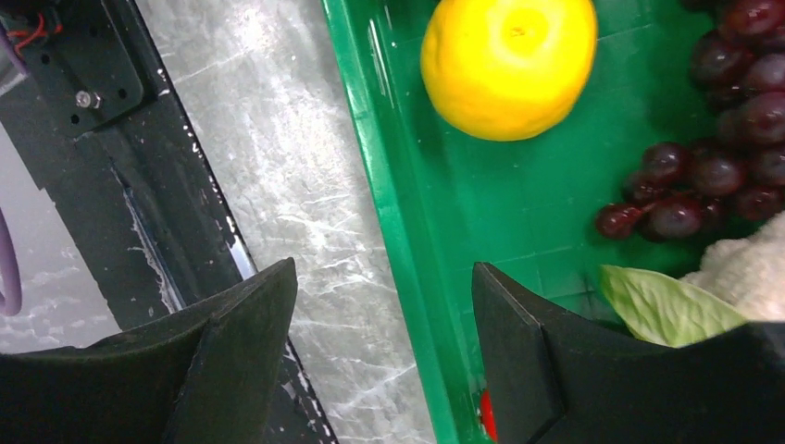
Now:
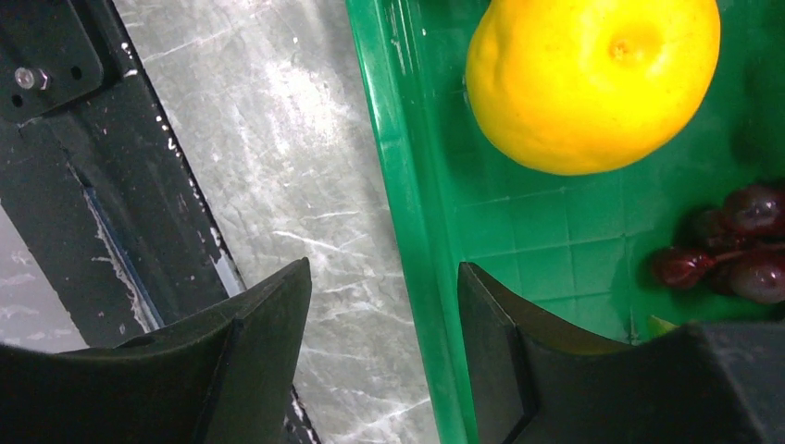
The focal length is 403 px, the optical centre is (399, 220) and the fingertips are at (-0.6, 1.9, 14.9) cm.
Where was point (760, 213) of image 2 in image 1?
[666, 163]
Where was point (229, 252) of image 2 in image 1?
[242, 237]
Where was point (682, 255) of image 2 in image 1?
[617, 209]
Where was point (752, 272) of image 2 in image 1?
[665, 212]
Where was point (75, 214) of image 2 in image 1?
[115, 211]
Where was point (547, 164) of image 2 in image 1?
[485, 130]
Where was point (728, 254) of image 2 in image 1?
[652, 204]
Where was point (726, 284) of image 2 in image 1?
[652, 228]
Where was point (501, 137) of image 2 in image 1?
[446, 109]
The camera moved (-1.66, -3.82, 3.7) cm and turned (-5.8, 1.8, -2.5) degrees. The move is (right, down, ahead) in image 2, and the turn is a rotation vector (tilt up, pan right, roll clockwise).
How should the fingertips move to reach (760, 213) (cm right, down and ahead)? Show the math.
Match in image 1: (666, 163)
Lens distortion: small
Without the rotation = (666, 163) rotated by (5.8, -1.8, 2.5) degrees = (656, 134)
Shift in x = 656 - 760 = -104 px
Pixels from centre = 656 - 399 = 257 px
Depth = (focal length * move right - pixels from centre * move ahead) / shift = (403 * (-1.66) - 257 * 3.7) / (-104) = (-668.98 - 950.9) / (-104) = -1619.88 / (-104) = 15.6 cm
Right of the camera: about 14.2 cm
Down from the camera: about -0.3 cm
Offset = (right, down, depth) - fingertips = (14.2, -0.3, 15.6) - (-0.6, 1.9, 14.9) = (14.8, -2.2, 0.7) cm
Between the fingers? no
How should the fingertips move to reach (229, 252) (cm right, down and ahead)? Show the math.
Match in image 1: (242, 237)
Lens distortion: small
Without the rotation = (242, 237) rotated by (5.8, -1.8, 2.5) degrees = (227, 189)
Shift in y = 189 - 252 = -63 px
Pixels from centre = 189 - 220 = -31 px
Depth = (focal length * move down - pixels from centre * move ahead) / shift = (403 * (-3.82) - (-31) * 3.7) / (-63) = (-1539.46 - (-114.7)) / (-63) = -1424.76 / (-63) = 22.6 cm
Right of the camera = (x - centre x) * depth / focal length = (229 - 399) * 22.6 / 403 = -9.5 cm
Down from the camera = (y - centre y) * depth / focal length = (252 - 220) * 22.6 / 403 = 1.8 cm
Offset = (right, down, depth) - fingertips = (-9.5, 1.8, 22.6) - (-0.6, 1.9, 14.9) = (-8.9, -0.1, 7.7) cm
Between the fingers? no
